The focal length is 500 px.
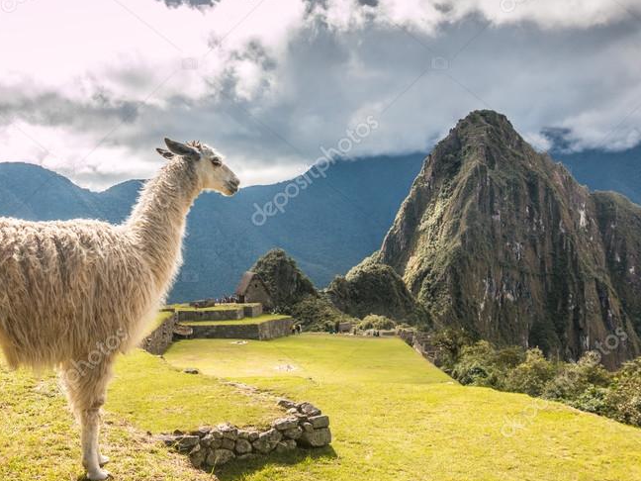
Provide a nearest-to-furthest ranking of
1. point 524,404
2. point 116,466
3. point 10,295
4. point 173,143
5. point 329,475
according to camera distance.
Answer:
point 10,295 → point 116,466 → point 173,143 → point 329,475 → point 524,404

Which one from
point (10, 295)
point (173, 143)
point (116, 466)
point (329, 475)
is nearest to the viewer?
point (10, 295)

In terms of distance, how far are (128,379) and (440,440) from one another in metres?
5.96

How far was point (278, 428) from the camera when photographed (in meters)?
7.67

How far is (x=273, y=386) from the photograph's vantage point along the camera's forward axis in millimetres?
12502

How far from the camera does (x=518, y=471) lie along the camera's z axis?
8.13 metres

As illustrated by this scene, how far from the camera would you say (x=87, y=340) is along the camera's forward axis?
4.54m

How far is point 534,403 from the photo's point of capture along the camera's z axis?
40.5 ft

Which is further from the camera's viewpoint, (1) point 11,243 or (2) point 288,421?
(2) point 288,421

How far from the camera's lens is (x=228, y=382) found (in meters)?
10.3

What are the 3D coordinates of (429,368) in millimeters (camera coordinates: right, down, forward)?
(4205, 5067, 20808)

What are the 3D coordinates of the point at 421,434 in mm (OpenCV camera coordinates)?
(1777, 3517, 9532)

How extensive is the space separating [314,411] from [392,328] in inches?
1688

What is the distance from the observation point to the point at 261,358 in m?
21.2

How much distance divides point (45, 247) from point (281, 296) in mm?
49457

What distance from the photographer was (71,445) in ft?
17.0

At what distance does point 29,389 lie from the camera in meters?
7.18

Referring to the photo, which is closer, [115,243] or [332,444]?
[115,243]

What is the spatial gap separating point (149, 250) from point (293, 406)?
4.42 meters

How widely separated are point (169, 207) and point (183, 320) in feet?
86.1

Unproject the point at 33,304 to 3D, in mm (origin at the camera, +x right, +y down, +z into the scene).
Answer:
(-2546, 568, 4198)

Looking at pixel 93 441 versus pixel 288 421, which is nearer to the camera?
pixel 93 441

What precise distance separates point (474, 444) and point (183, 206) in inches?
263
